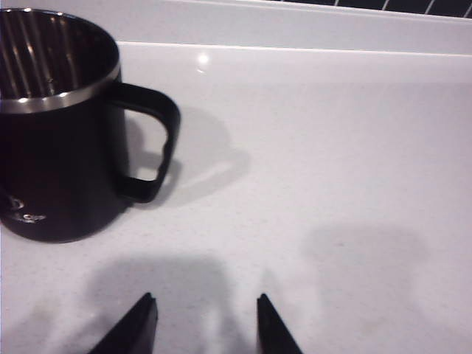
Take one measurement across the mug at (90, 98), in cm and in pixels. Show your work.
Physical span: about 12.5 cm
Edges: (90, 21), (90, 235)
Span in the image = 235 - 21 = 214 px
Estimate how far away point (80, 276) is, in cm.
19.8
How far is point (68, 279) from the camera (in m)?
0.195
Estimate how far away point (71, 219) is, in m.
0.194
